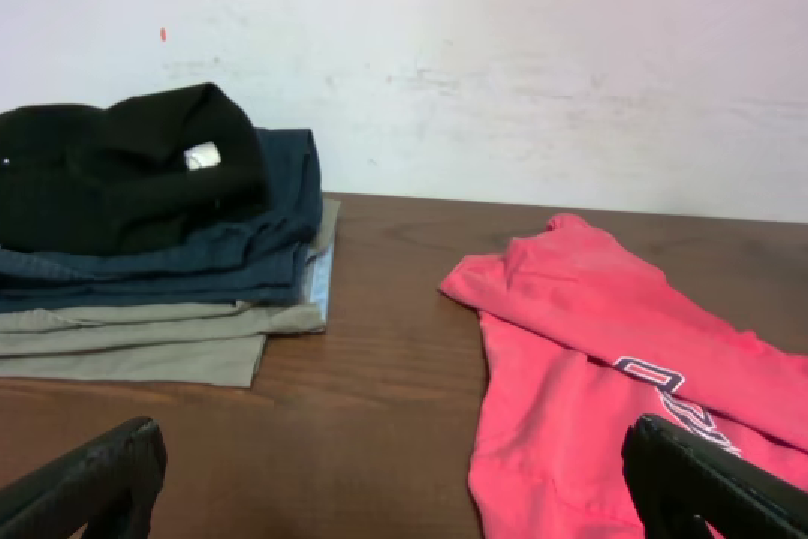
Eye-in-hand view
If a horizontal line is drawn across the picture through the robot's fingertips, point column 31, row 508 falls below it.
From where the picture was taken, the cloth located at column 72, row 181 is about 0.364m away.
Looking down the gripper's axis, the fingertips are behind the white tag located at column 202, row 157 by 0.347m.
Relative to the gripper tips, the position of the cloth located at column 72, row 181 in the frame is higher.
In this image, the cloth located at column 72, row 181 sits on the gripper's left.
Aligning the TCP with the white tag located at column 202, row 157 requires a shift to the left.
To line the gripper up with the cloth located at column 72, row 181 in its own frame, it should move 0.245m left and 0.028m down.
